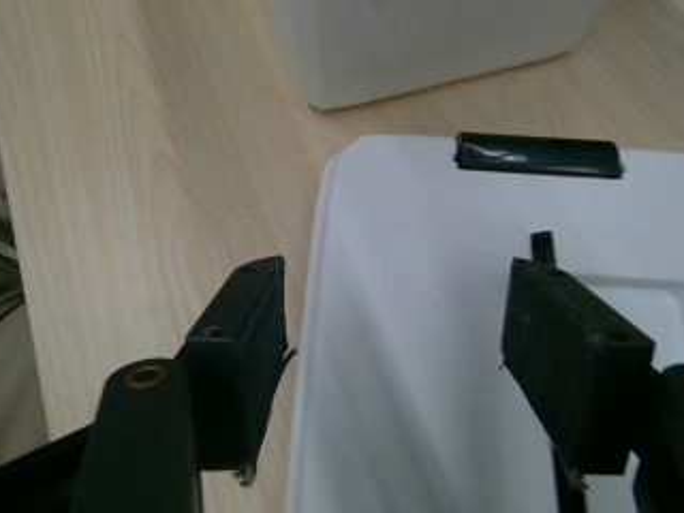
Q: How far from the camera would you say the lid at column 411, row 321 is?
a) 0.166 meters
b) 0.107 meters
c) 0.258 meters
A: a
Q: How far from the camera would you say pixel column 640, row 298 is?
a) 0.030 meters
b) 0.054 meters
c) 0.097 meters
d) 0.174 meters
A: d
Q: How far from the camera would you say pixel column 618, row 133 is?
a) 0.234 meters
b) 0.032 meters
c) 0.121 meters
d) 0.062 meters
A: a
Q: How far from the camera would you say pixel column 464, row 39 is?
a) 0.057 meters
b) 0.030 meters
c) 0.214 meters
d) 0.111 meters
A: c
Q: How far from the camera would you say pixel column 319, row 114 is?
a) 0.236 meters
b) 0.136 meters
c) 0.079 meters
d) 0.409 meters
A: a
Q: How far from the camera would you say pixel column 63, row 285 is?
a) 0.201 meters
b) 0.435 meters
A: a
